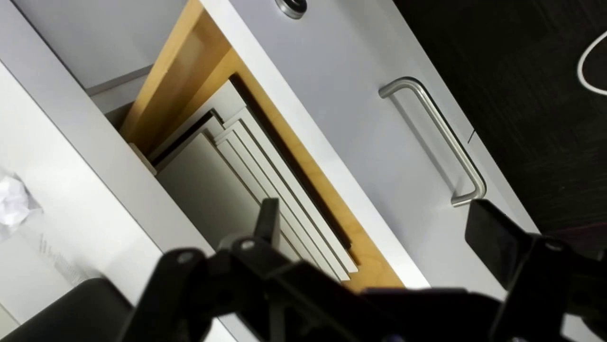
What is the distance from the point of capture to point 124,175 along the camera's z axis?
12.64 inches

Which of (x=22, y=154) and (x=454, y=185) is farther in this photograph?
(x=22, y=154)

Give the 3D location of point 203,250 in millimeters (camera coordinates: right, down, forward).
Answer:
(-102, 77, 343)

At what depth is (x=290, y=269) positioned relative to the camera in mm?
95

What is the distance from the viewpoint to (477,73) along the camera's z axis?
0.933 m

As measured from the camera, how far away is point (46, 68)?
31.1 cm

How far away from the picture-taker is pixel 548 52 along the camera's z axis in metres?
0.833

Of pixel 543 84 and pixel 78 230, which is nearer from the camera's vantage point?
pixel 78 230

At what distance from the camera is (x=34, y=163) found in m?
0.391

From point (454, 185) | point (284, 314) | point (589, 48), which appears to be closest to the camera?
point (284, 314)

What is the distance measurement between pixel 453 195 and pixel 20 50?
38.9 centimetres

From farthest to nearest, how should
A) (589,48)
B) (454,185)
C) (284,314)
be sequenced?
(589,48)
(454,185)
(284,314)

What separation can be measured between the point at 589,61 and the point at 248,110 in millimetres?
857

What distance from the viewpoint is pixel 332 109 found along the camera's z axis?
22.6 centimetres

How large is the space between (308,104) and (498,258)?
0.433 ft

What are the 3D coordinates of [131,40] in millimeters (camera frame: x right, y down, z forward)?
(-195, -146, 387)

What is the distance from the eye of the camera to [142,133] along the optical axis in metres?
0.400

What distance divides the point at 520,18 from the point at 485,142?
1.116ft

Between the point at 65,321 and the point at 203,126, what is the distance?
298 mm

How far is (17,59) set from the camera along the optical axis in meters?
0.300

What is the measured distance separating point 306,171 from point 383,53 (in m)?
0.154

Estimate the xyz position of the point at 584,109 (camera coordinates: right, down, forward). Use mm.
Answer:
(686, -156, 862)

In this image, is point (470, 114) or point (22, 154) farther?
point (470, 114)
